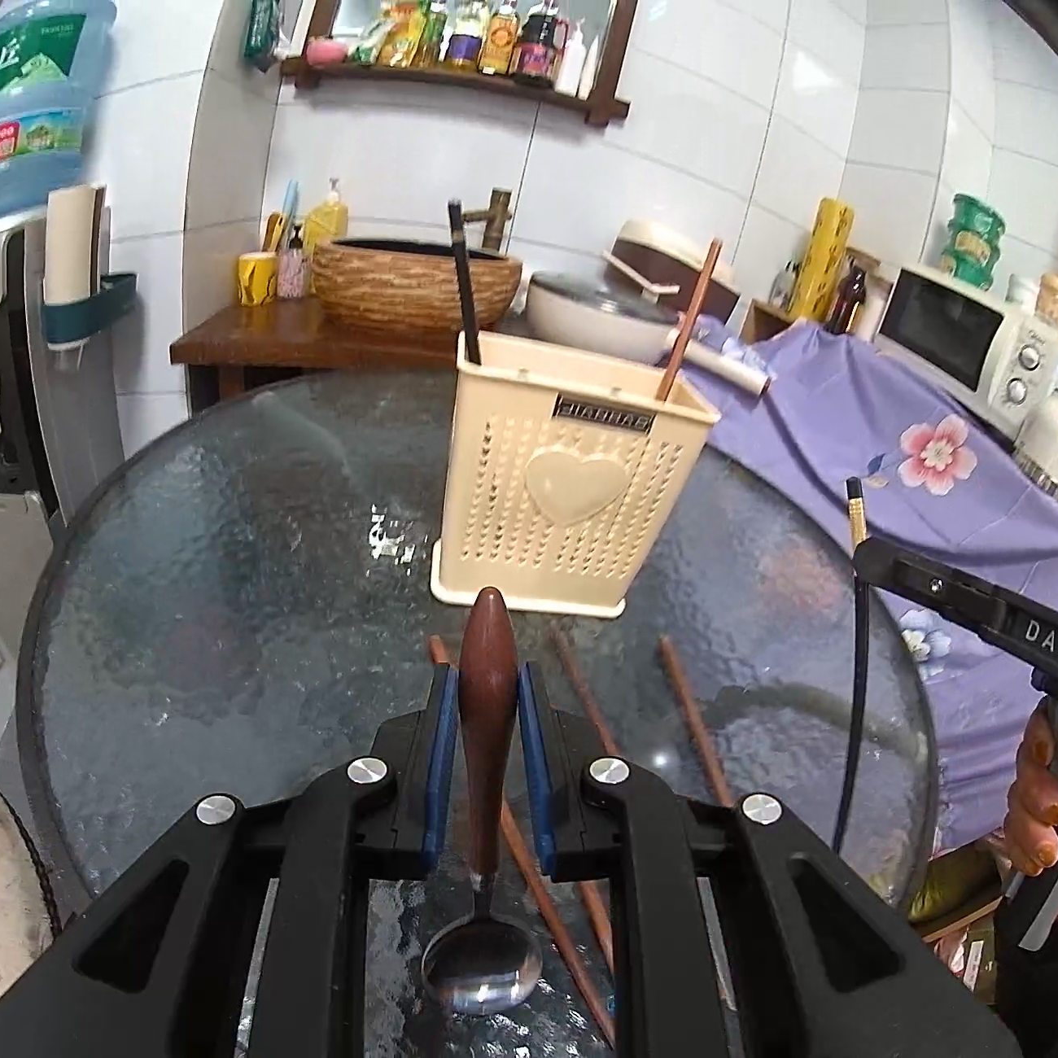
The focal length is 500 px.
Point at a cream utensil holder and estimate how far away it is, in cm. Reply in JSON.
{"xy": [569, 505], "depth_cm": 27.8}
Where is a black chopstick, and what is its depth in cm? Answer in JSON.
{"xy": [465, 277], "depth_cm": 25.1}
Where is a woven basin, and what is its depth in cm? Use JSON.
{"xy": [410, 286], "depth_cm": 68.5}
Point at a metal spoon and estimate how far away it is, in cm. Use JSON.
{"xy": [483, 692], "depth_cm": 11.2}
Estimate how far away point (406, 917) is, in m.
0.17
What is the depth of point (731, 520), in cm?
48.9
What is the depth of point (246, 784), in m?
0.20
